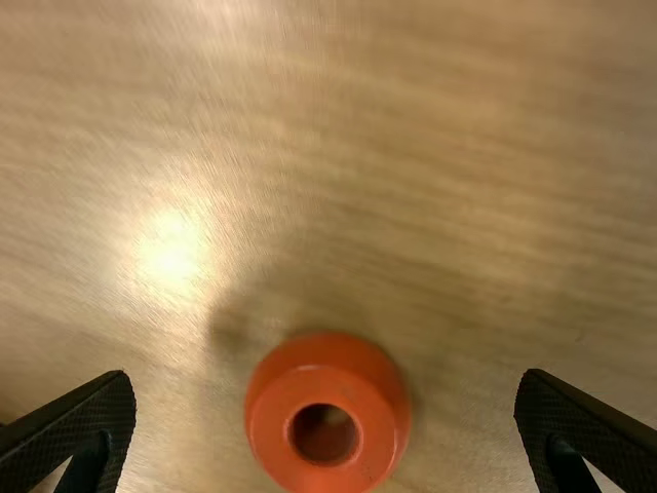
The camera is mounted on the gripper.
Need depth of the spot at column 361, row 311 from the camera.
(A) 11.1 centimeters
(B) 21.3 centimeters
A
Taking 5.9 centimeters as the threshold, is the spot at column 257, row 365 beyond it from the camera?
(A) No
(B) Yes
B
The spot at column 361, row 311 and the spot at column 425, row 190: distance?
(A) 3.7 centimeters
(B) 1.8 centimeters
(C) 7.4 centimeters
(D) 15.0 centimeters
A
Tell me how far into the scene the spot at column 70, row 330 sits, measured from the camera.
(A) 12.2 centimeters
(B) 45.9 centimeters
(C) 23.6 centimeters
A
Please give distance of the spot at column 70, row 330 from the spot at column 479, row 379.
(A) 22.4 centimeters
(B) 12.2 centimeters
B
How far off is the spot at column 34, row 213 from the spot at column 208, row 298?
(A) 5.8 centimeters
(B) 3.0 centimeters
A
How far is the spot at column 208, row 298 from me, looking through this camera?
(A) 11.5 centimeters
(B) 5.7 centimeters
(C) 8.1 centimeters
A
